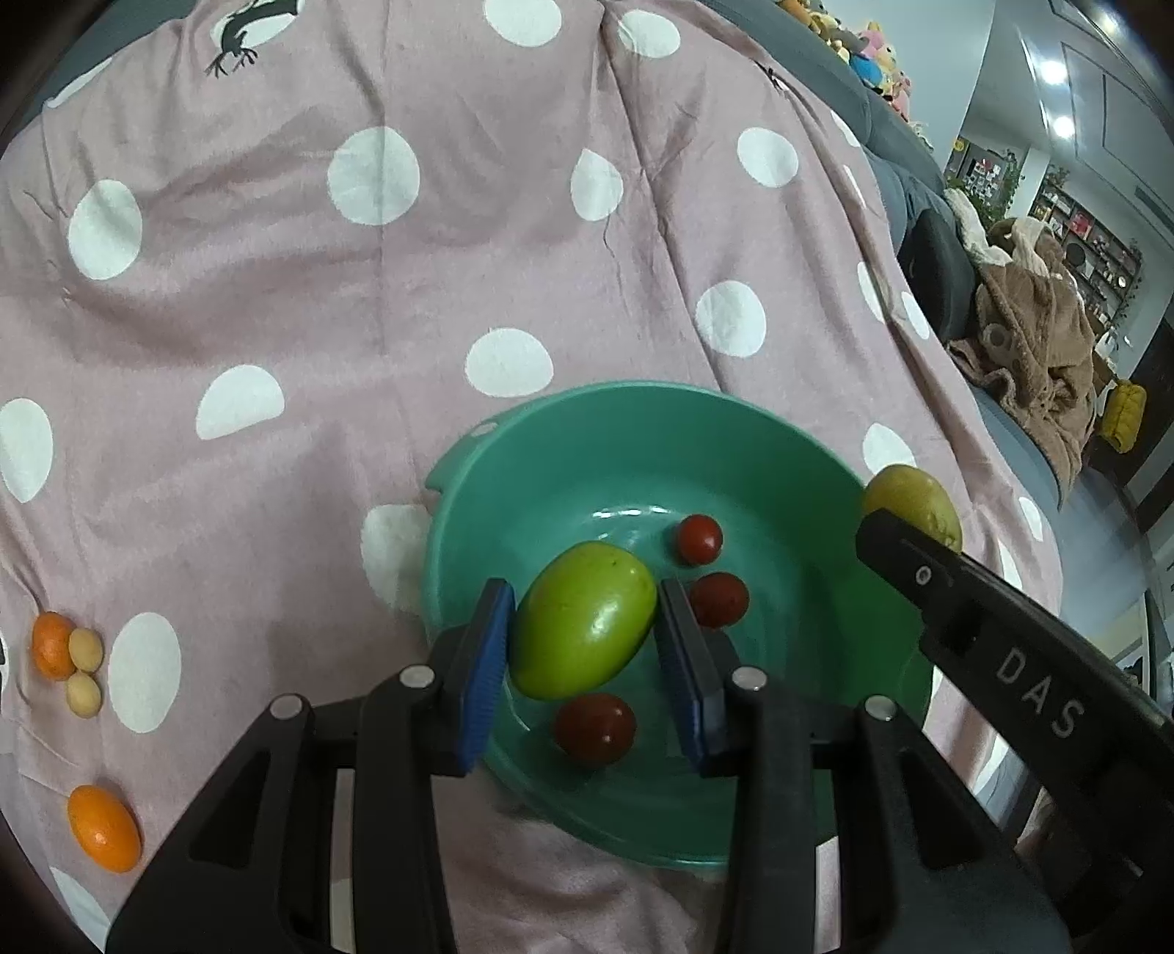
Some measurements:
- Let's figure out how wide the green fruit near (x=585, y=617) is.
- 1.2 inches
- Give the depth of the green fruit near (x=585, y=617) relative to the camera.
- 3.9 inches
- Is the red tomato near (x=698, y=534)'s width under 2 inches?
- yes
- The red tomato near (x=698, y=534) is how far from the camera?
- 9.1 inches
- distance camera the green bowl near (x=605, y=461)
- 9.0 inches
